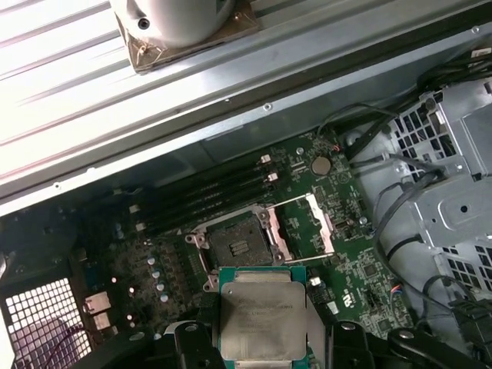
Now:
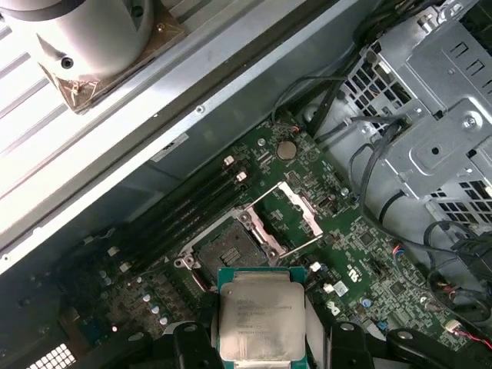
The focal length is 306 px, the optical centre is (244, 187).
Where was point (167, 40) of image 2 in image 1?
[240, 30]
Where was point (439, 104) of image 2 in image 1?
[480, 167]
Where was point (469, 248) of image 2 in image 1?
[466, 309]
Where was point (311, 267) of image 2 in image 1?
[311, 280]
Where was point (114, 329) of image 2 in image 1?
[114, 280]
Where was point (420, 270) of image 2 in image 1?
[411, 315]
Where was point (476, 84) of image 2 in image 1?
out of view
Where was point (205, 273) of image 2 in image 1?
[211, 255]
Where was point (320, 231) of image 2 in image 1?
[332, 250]
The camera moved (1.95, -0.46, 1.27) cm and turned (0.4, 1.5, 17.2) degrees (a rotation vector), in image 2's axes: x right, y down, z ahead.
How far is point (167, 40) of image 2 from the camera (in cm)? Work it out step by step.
In image 1: (240, 30)
Lens distortion: small
Corrected for the turn = (240, 30) rotated by (-0.4, -1.5, -17.2) degrees = (186, 42)
Shift in x = 186 - 167 = 19 px
Pixels from centre = 186 - 244 = -58 px
Depth = (focal length * move right - pixels from centre * move ahead) / shift = (306 * 1.95 - (-58) * 1.27) / 19 = (596.7 - (-73.66)) / 19 = 670.36 / 19 = 35.3 cm
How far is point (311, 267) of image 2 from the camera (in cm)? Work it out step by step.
In image 1: (311, 280)
Lens distortion: small
Corrected for the turn = (311, 280) rotated by (-0.4, -1.5, -17.2) degrees = (328, 259)
Shift in x = 328 - 311 = 17 px
Pixels from centre = 328 - 244 = 84 px
Depth = (focal length * move right - pixels from centre * move ahead) / shift = (306 * 1.95 - 84 * 1.27) / 17 = (596.7 - 106.68) / 17 = 490.02 / 17 = 28.8 cm
